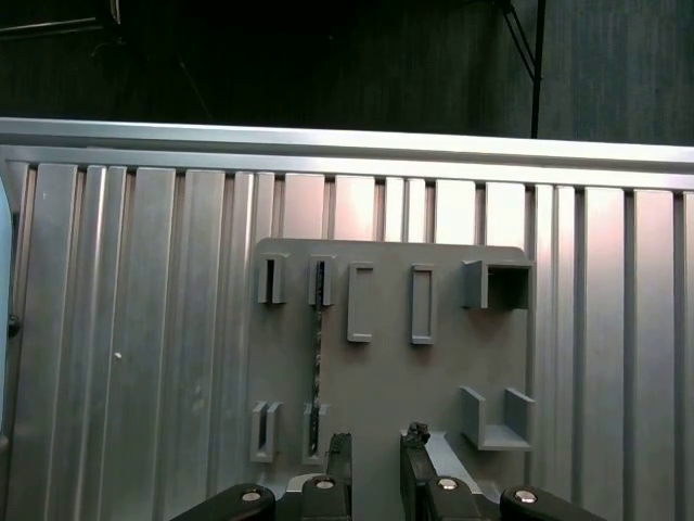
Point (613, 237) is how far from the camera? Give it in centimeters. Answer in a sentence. From the lens, point (613, 237) is about 33.6 cm away.
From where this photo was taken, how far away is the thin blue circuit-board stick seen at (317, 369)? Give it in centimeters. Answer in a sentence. The thin blue circuit-board stick seen at (317, 369) appears at a camera distance of 31.6 cm.
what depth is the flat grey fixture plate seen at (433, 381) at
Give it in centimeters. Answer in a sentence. From the viewpoint of this photo, the flat grey fixture plate seen at (433, 381) is 32.2 cm away.
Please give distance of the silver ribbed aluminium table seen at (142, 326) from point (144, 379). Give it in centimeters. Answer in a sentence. The distance separating the silver ribbed aluminium table seen at (142, 326) and point (144, 379) is roughly 4.1 cm.
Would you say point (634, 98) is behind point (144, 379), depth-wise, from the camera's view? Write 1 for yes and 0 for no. 1
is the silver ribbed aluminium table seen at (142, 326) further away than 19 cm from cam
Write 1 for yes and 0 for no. 1
